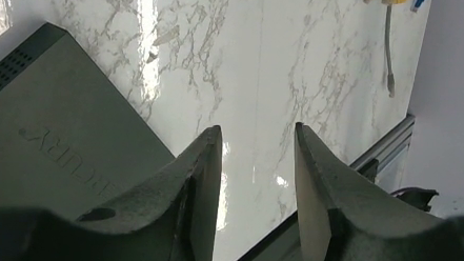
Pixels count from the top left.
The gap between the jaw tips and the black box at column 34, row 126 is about 14cm.
